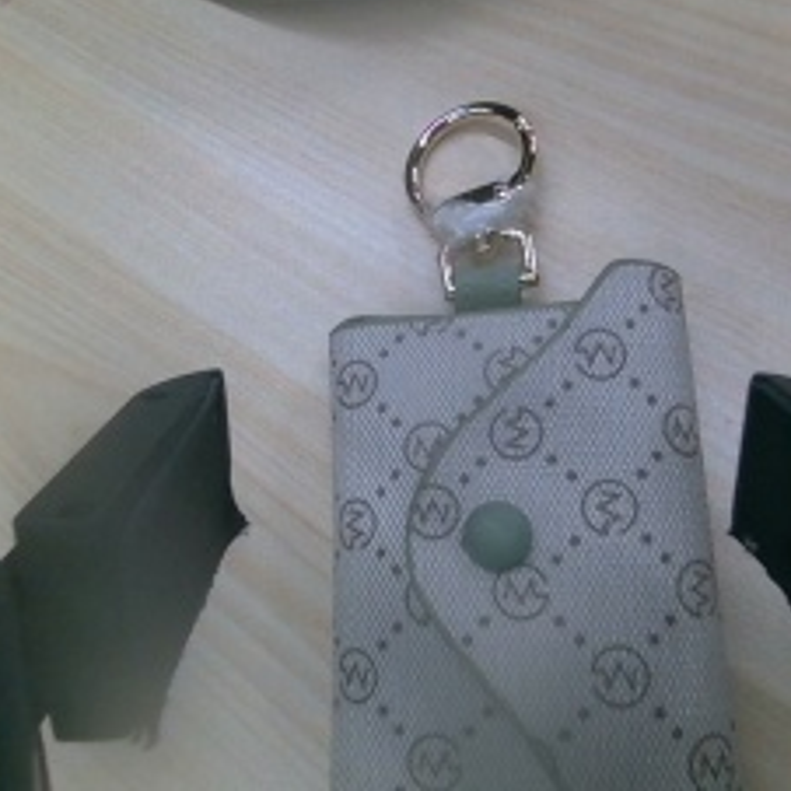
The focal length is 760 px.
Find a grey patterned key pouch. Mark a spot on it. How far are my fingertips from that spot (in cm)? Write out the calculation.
Where the fingertips would meet: pixel (475, 414), depth ≈ 11.2 cm
Grey patterned key pouch: pixel (533, 659), depth ≈ 11.1 cm
Forward = object depth − fingertip depth = 11.1 − 11.2 = -0.1 cm
Right of the fingertips ≈ 0.9 cm
Down from the fingertips ≈ 3.6 cm
Straight-line distance = √(forward² + right² + down²) = √((-0.1)² + 0.9² + 3.6²) = 3.7 cm
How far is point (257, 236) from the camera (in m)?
0.170
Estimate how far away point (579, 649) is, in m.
0.111
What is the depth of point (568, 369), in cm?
12.2
